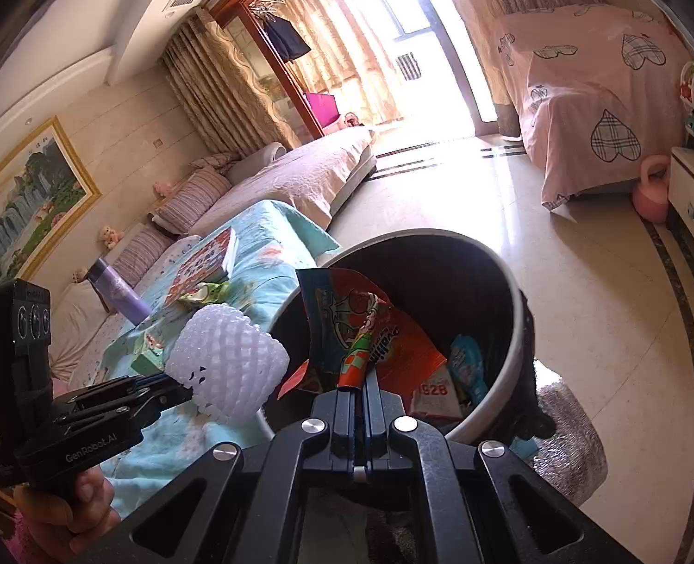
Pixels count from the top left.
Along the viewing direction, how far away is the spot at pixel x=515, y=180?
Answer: About 116.6 cm
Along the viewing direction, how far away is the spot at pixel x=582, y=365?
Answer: About 47.9 cm
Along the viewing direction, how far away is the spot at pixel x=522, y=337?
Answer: About 12.4 cm
